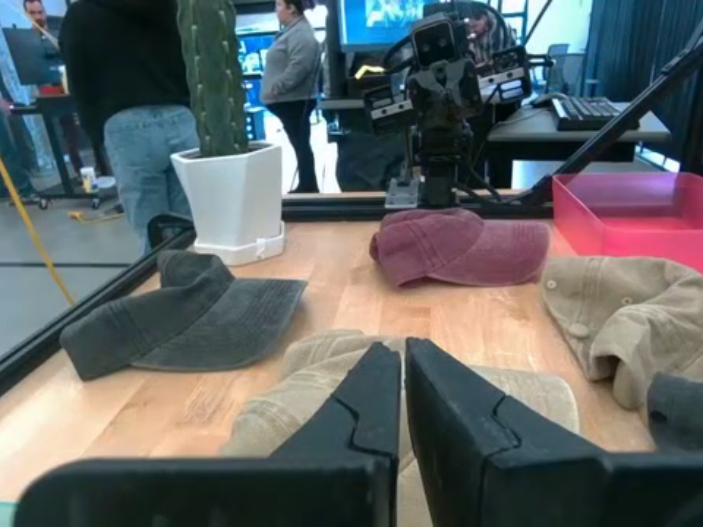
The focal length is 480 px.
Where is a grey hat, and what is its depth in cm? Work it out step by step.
Position in the image: (204, 324)
Edges: (82, 318), (297, 302)
Apparent size = sqrt((297 - 82)^2 + (318 - 302)^2) = 216 px
True size: about 18.7 cm
Distance = focal length * true size / apparent size = 480 * 18.7 / 216 = 41.6 cm
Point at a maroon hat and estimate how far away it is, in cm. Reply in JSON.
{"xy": [454, 248], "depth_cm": 53.9}
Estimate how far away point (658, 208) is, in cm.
69.6
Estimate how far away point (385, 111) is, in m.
0.544
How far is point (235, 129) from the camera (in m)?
0.598
